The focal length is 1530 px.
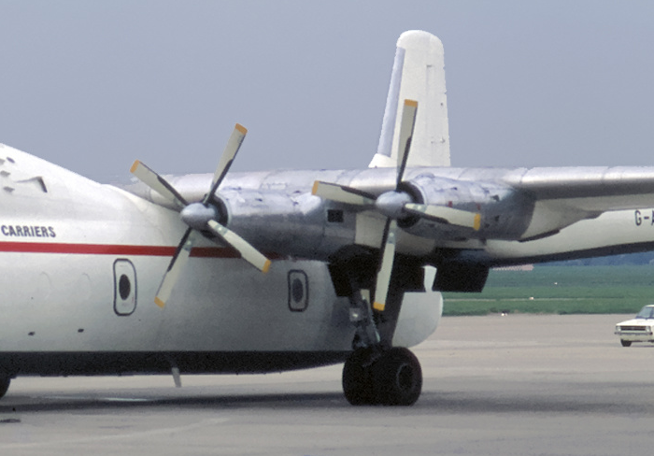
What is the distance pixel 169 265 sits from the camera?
82.5ft

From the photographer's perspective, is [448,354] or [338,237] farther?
[448,354]

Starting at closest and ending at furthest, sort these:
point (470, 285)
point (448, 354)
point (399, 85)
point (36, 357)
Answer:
point (36, 357)
point (470, 285)
point (399, 85)
point (448, 354)

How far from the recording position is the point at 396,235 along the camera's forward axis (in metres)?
25.4

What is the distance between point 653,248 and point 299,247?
25.1 feet

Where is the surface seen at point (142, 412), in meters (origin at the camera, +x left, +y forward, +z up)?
(2.91, 24.16, -2.91)

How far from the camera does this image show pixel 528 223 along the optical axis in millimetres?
25656

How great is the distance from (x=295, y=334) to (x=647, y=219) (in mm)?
7114

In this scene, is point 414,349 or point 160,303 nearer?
point 160,303

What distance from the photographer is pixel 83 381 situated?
3517 centimetres

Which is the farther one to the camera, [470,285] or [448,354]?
[448,354]

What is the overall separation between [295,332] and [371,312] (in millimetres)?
1770

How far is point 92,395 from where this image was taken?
29.5 metres

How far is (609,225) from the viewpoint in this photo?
1144 inches

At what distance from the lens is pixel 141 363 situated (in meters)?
25.2

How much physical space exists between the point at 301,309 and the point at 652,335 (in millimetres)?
25731

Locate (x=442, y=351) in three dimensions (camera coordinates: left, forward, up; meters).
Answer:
(-3.51, 46.75, -3.76)

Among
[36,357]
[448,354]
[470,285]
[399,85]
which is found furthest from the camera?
[448,354]

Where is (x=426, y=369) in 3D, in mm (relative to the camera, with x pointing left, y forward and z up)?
(-2469, 38184, -3515)

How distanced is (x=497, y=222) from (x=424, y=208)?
1.33 metres

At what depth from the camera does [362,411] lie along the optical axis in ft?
81.2

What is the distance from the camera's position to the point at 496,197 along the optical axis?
25.1 m

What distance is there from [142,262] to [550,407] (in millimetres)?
7070
